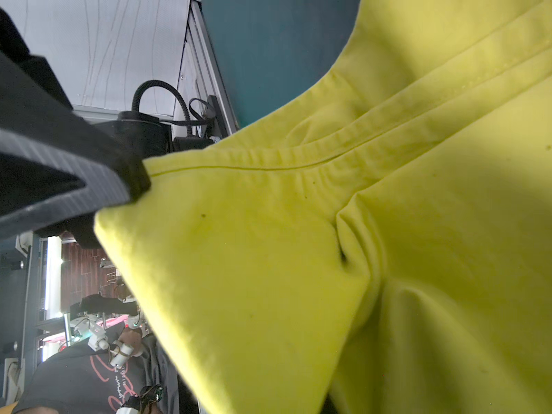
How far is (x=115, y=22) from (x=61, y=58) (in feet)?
0.431

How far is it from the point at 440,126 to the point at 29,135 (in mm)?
145

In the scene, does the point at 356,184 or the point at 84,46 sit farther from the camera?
the point at 84,46

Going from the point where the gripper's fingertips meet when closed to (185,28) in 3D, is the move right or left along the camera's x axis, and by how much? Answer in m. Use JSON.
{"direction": "left", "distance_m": 0.181}

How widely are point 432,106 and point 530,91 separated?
0.100ft

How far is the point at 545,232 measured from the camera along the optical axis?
78 mm

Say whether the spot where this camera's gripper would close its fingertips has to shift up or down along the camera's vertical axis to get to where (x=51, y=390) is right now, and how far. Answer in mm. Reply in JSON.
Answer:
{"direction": "down", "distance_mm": 609}

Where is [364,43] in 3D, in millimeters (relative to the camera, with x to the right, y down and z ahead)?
(50, -87, 133)

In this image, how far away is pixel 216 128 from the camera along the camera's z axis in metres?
0.336

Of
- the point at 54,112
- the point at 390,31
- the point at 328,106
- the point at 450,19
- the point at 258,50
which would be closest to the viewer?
the point at 54,112

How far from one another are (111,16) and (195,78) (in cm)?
16.9

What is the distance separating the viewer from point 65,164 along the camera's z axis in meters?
0.065

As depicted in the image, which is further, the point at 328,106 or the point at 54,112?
the point at 328,106

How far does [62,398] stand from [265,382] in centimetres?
131.0

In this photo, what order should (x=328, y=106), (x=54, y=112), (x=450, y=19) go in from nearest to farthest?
1. (x=54, y=112)
2. (x=450, y=19)
3. (x=328, y=106)

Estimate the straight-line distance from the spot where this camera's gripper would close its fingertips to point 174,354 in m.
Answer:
0.041

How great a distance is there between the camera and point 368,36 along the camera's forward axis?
0.427 ft

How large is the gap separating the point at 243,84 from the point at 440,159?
24.5 cm

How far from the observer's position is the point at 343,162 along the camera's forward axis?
0.133 m

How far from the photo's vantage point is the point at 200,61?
40.4cm

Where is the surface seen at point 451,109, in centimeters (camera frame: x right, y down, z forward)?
(7.2, -3.7, 9.6)

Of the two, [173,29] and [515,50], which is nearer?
[515,50]

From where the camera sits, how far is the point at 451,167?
95mm

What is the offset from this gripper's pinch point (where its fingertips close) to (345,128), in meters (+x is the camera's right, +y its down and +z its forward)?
(0.041, -0.092, 0.040)

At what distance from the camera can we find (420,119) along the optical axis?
0.352 ft

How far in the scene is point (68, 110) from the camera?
0.071 meters

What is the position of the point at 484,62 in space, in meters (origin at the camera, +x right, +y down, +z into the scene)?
(0.077, -0.050, 0.086)
